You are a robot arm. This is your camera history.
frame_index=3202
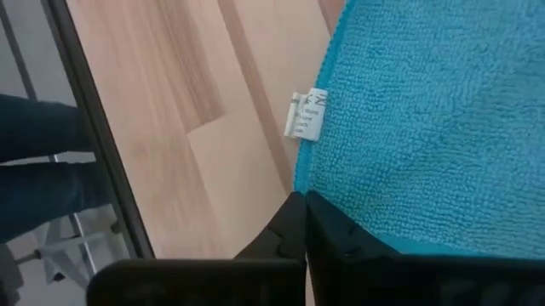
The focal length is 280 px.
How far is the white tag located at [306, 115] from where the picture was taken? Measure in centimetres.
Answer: 11.7 centimeters
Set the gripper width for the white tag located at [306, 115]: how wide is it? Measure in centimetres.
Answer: 1.5 centimeters
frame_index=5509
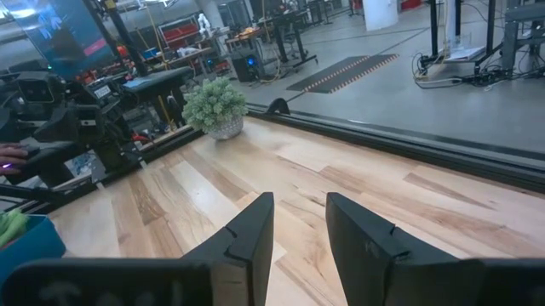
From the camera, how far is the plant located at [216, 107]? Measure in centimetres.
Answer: 61.4 centimeters
